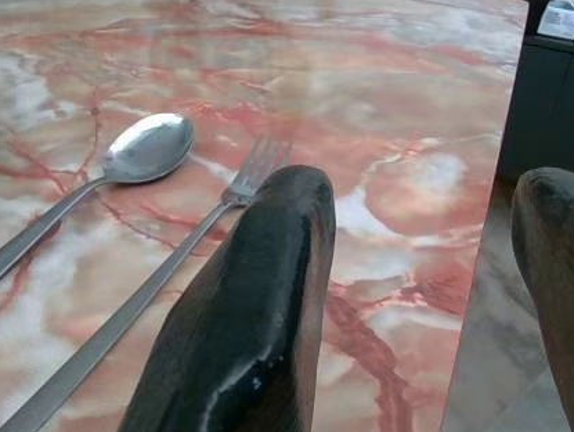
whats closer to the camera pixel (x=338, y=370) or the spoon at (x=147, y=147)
Pixel (x=338, y=370).
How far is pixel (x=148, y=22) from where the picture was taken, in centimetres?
Roughly 52.3 centimetres.
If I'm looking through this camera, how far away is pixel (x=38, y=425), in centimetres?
Roughly 17.2 centimetres.
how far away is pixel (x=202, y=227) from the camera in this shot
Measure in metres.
Roughly 0.257 metres.
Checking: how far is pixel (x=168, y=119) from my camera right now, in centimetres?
Roughly 30.3 centimetres.
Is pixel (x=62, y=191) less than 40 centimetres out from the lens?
Yes.
